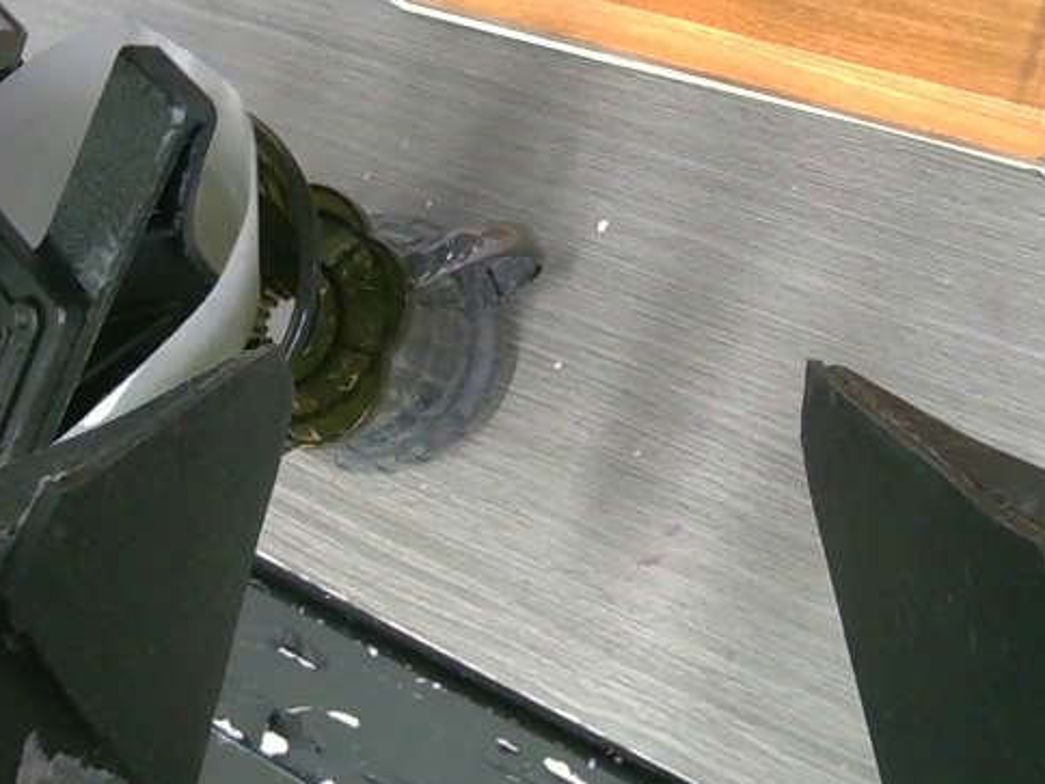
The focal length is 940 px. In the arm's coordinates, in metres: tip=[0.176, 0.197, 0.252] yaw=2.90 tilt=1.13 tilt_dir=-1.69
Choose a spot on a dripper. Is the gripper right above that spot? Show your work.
Dripper: pixel (359, 329)
Where the gripper would land: (700, 452)
Error right in the image ≈ -0.092 m
Error up in the image ≈ 0.034 m
Image right, in the arm's axes = (cos(yaw), sin(yaw)) = (cos(2.90), sin(2.90)) = (-0.971, 0.239)
Image up, in the arm's axes = (-sin(yaw), cos(yaw)) = (-0.239, -0.971)
Move = error right × image right + error up × image up = -0.092 × (-0.971, 0.239) + 0.034 × (-0.239, -0.971) = (0.081, -0.055) m
Target = tip + move = (0.176, 0.197) + (0.081, -0.055) = (0.257, 0.142) m
Distance to move = √(0.081² + (-0.055)²) = 0.098 m
Lined up (within 0.02 m)? 0.098 ≥ 0.02, so no
